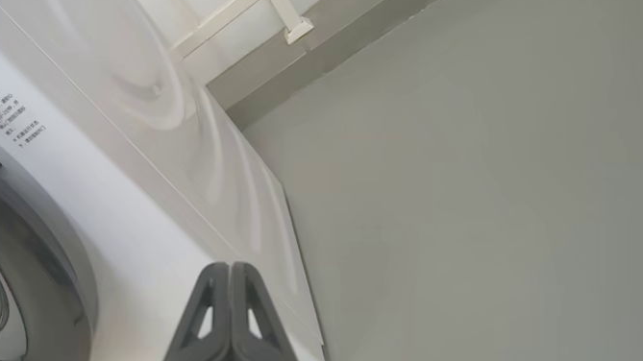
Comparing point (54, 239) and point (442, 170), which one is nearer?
point (54, 239)

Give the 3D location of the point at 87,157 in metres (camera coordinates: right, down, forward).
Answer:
(-0.193, -0.021, 0.367)

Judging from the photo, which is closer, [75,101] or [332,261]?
[75,101]

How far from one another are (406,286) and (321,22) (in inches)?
32.81

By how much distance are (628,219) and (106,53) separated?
60.1 cm

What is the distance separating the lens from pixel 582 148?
699 millimetres

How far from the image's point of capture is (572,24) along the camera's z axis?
899 millimetres

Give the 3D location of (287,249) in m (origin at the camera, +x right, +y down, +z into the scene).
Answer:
(-0.054, 0.107, 0.742)

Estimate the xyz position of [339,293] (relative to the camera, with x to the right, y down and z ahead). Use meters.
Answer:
(0.026, 0.168, 0.710)

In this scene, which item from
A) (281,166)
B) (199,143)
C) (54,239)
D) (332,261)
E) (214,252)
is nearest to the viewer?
(54,239)

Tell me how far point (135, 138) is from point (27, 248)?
0.481 ft

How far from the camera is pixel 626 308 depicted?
1.714 ft

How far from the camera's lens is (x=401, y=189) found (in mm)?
815

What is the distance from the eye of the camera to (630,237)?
0.578 meters

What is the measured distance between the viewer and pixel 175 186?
464 millimetres

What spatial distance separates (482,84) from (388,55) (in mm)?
299

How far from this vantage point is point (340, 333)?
657 mm

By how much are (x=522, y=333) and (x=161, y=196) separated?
41.2cm

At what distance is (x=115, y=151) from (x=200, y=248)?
0.123 m

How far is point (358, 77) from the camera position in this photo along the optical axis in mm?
1160

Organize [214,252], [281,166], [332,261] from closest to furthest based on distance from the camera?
[214,252]
[332,261]
[281,166]

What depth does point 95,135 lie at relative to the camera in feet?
1.216

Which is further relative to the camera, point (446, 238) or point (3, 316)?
point (446, 238)
